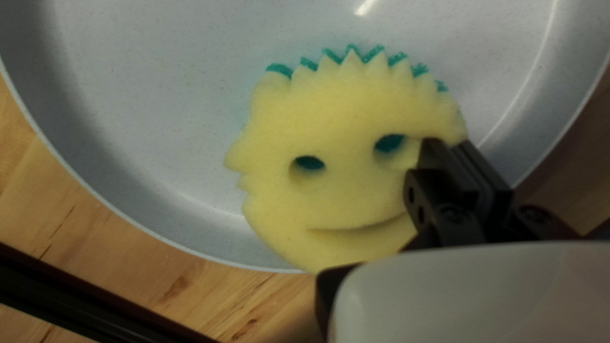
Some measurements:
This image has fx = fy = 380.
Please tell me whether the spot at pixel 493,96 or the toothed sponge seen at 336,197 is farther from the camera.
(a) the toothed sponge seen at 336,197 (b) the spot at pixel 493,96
b
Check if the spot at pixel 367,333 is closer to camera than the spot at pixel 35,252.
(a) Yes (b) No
a
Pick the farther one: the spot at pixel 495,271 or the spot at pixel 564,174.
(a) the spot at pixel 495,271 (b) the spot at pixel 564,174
b
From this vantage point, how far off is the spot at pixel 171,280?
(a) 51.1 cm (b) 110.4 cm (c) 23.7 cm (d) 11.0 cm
c
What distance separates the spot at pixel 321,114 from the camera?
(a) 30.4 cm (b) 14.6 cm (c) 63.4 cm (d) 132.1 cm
b
